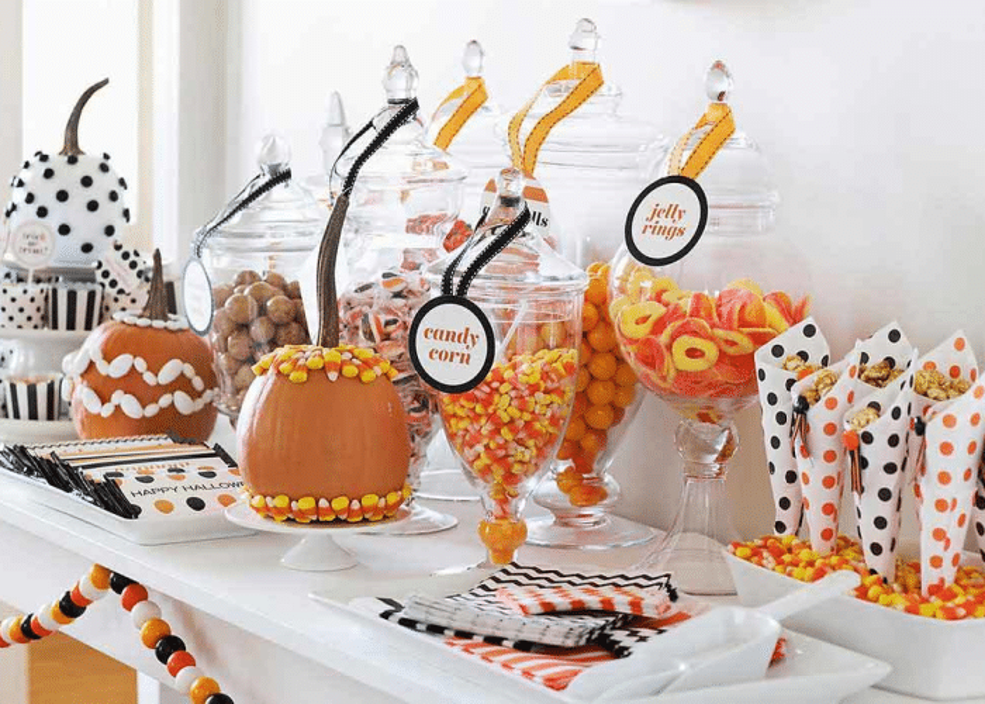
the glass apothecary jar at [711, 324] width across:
0.15 m
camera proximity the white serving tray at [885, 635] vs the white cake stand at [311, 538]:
The white serving tray
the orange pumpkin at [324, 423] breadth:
0.13 m
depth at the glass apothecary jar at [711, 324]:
1.74 m
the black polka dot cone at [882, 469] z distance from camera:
1.58 m
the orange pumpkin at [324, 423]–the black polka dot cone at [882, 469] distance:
0.45 m
